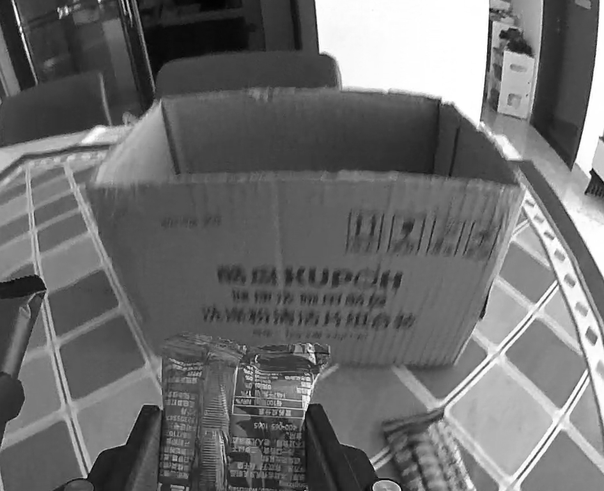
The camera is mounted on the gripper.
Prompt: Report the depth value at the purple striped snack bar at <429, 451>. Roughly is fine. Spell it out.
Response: eight inches

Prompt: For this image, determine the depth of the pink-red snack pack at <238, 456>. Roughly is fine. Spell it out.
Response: four inches

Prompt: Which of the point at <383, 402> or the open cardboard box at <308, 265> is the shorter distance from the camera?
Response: the open cardboard box at <308, 265>

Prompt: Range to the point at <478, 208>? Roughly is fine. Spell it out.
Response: seven inches

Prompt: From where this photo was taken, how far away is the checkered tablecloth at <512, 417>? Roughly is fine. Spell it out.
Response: nine inches

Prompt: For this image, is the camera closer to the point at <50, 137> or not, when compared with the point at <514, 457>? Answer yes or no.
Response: no

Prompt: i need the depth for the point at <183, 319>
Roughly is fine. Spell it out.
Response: ten inches

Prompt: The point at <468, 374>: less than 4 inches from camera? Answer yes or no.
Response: no

